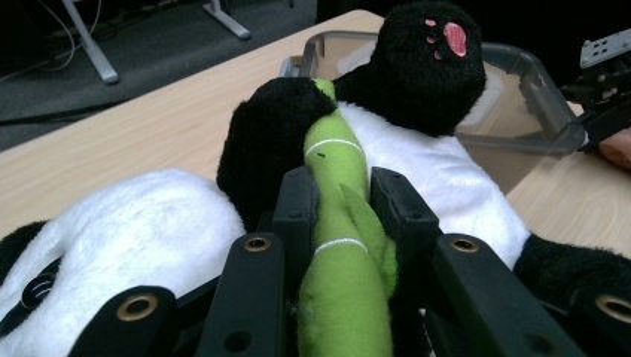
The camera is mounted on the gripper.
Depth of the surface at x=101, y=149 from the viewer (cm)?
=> approximately 41.0 cm
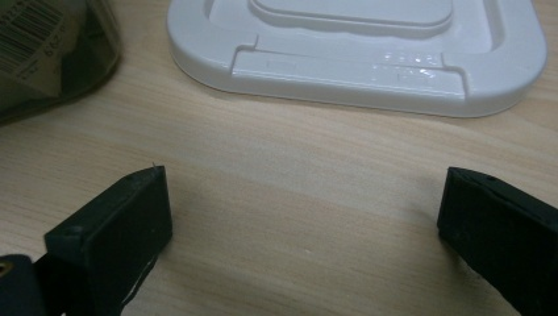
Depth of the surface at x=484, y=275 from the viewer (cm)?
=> approximately 7.0 cm
